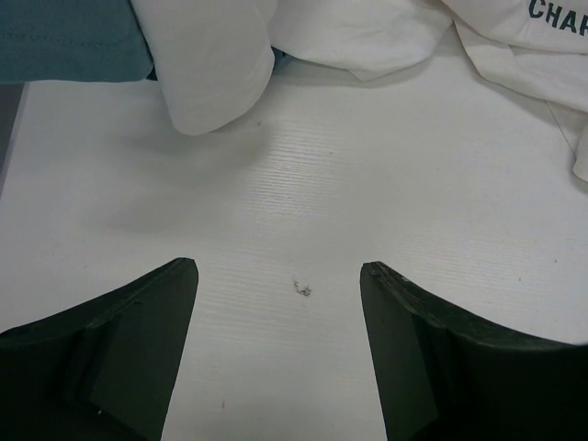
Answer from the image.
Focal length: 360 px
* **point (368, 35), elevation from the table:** 3.0cm
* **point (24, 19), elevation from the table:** 18.4cm
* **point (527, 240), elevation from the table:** 0.0cm
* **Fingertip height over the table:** 17.4cm
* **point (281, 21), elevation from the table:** 4.5cm
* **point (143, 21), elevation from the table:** 16.0cm
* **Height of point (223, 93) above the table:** 9.4cm
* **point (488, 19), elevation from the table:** 1.6cm
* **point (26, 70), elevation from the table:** 16.3cm
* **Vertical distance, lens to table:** 32.4cm
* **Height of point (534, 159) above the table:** 0.0cm
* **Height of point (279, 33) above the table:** 4.2cm
